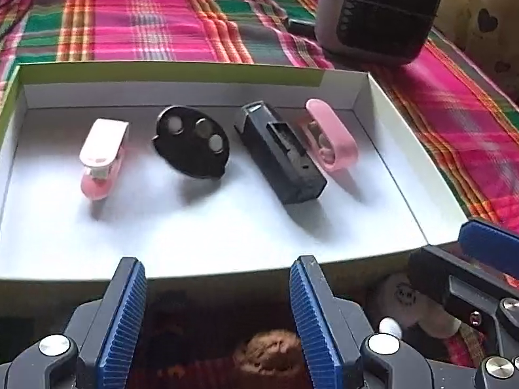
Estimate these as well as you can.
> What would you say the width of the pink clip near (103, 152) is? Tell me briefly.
roughly 2.1cm
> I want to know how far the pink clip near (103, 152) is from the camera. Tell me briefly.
19.5cm or so.
